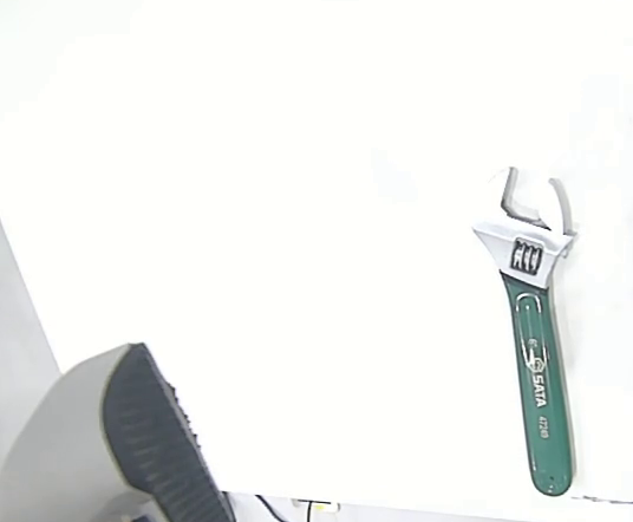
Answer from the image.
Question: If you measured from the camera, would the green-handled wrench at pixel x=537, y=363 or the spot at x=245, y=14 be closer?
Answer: the green-handled wrench at pixel x=537, y=363

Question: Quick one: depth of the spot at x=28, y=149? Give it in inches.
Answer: about 14.7 in

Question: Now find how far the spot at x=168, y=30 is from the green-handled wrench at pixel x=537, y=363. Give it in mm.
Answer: about 230 mm

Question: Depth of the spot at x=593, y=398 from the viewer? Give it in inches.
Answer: about 9.1 in

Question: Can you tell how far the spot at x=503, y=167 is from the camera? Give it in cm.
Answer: about 23.1 cm

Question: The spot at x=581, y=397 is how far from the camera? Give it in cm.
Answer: about 23.3 cm

